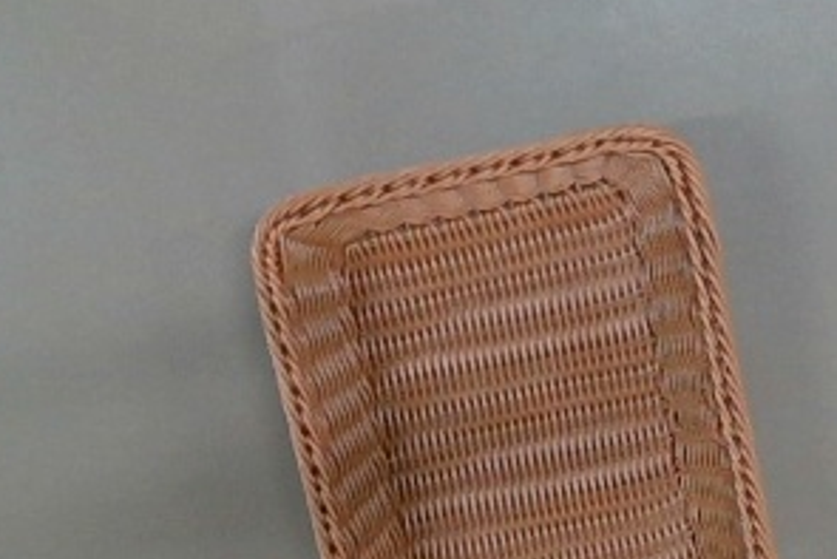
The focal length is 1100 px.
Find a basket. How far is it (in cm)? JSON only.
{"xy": [503, 344], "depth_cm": 65.0}
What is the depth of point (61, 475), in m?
0.66
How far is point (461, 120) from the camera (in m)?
0.64
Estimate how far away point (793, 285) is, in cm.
64.8
